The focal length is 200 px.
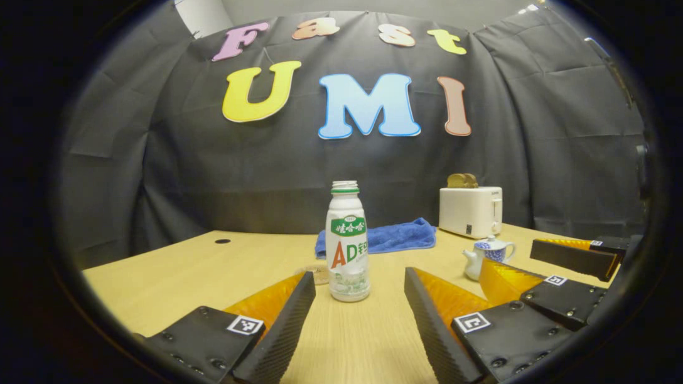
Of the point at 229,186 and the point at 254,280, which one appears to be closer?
the point at 254,280

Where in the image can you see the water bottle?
[347,241]

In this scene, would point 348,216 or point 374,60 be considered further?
point 374,60

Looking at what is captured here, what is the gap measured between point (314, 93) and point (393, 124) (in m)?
0.327

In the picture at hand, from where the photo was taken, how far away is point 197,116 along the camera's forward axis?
0.689 metres

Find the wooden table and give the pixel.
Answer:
(159,270)

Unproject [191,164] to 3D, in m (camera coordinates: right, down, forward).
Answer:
(-0.669, -0.129, 0.696)

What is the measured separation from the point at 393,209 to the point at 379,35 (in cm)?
90.4

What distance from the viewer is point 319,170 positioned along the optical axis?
673 millimetres

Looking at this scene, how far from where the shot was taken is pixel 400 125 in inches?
25.82

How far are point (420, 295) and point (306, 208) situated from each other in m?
0.608

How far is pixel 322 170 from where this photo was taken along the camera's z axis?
0.672 meters

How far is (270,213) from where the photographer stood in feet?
2.282

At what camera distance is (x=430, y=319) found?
74mm

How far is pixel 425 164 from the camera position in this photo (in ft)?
2.191

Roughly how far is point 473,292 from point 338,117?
2.262 feet

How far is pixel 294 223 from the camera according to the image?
0.697m

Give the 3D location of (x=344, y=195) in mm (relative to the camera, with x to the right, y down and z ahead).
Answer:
(4, 5, 270)

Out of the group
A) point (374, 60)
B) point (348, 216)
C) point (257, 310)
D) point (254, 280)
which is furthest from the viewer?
point (374, 60)
